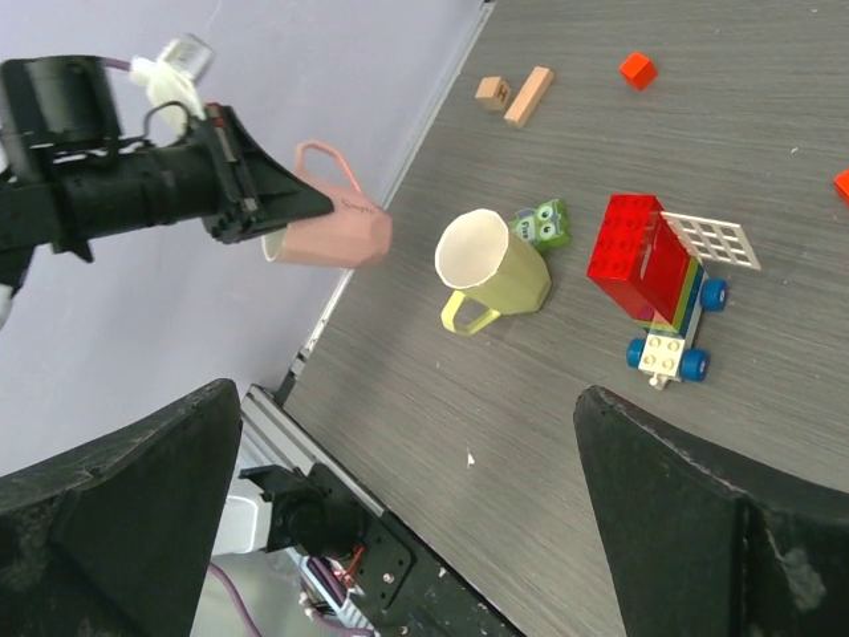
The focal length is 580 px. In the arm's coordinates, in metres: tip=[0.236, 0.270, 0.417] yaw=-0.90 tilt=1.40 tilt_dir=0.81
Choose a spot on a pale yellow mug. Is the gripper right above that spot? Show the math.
Pale yellow mug: at (488, 264)
Going straight down, the gripper lands at: (735, 541)
Gap right in the image ≈ -0.146 m
Gap up in the image ≈ 0.264 m
Image right, in the arm's axes = (cos(yaw), sin(yaw)) = (cos(-0.90), sin(-0.90)) = (0.622, -0.783)
Image up, in the arm's axes = (-sin(yaw), cos(yaw)) = (0.783, 0.622)
Move = gap right × image right + gap up × image up = -0.146 × (0.622, -0.783) + 0.264 × (0.783, 0.622) = (0.116, 0.279) m
New position = tip + move = (0.236, 0.270) + (0.116, 0.279) = (0.352, 0.549) m
Distance to move = √(0.116² + 0.279²) = 0.302 m
Lined up (within 0.02 m)? 0.302 ≥ 0.02, so no
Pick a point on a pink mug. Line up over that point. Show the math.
Pink mug: at (340, 239)
Going straight down, the gripper lands at: (735, 541)
Gap right in the image ≈ -0.240 m
Gap up in the image ≈ 0.270 m
Image right, in the arm's axes = (cos(yaw), sin(yaw)) = (cos(-0.90), sin(-0.90)) = (0.622, -0.783)
Image up, in the arm's axes = (-sin(yaw), cos(yaw)) = (0.783, 0.622)
Move = gap right × image right + gap up × image up = -0.240 × (0.622, -0.783) + 0.270 × (0.783, 0.622) = (0.062, 0.356) m
New position = tip + move = (0.236, 0.270) + (0.062, 0.356) = (0.298, 0.626) m
Distance to move = √(0.062² + 0.356²) = 0.361 m
Already lined up (within 0.02 m)? 0.361 ≥ 0.02, so no
